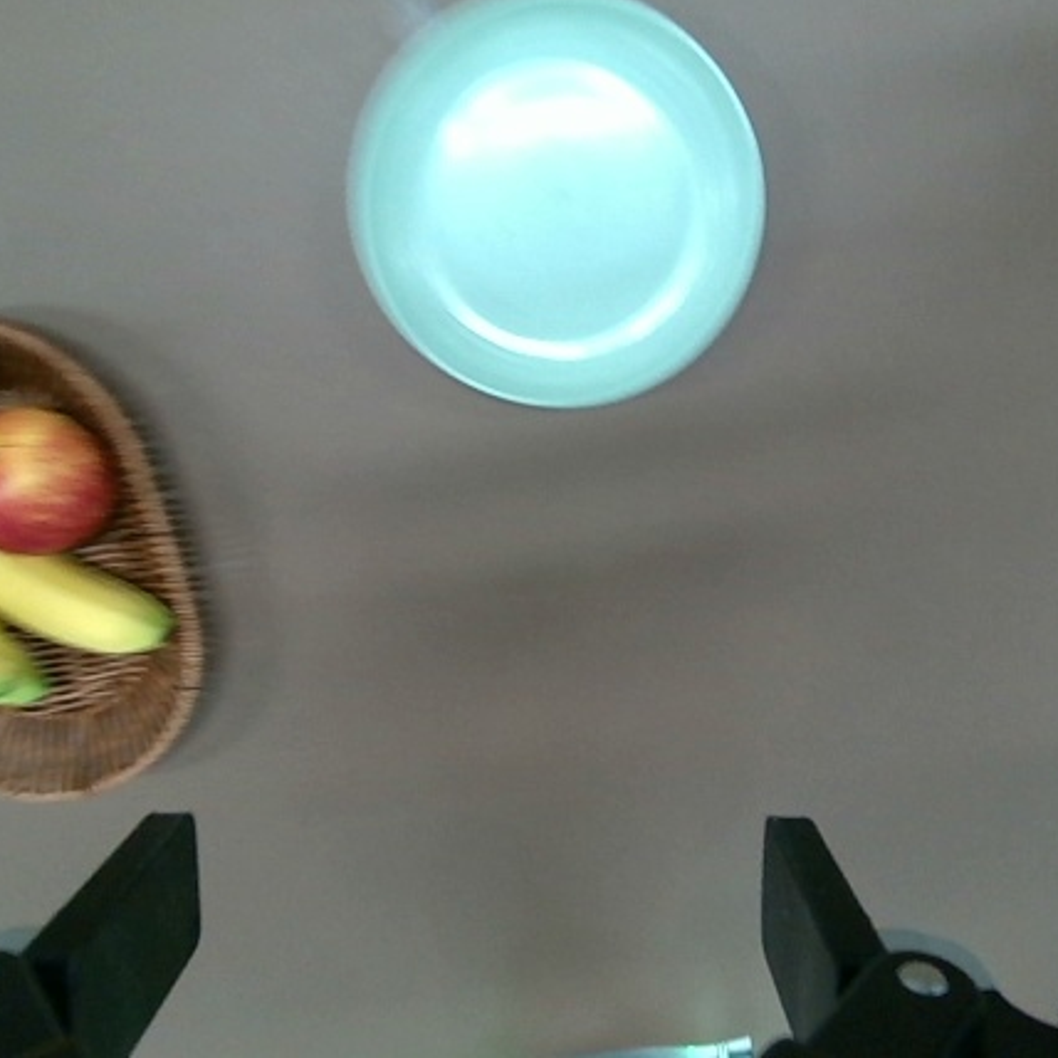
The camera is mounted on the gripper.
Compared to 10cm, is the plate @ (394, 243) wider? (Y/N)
Y
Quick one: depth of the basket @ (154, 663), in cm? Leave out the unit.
53.9
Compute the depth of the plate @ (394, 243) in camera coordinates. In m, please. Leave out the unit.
0.479
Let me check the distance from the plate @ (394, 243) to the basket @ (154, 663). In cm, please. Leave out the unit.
27.2
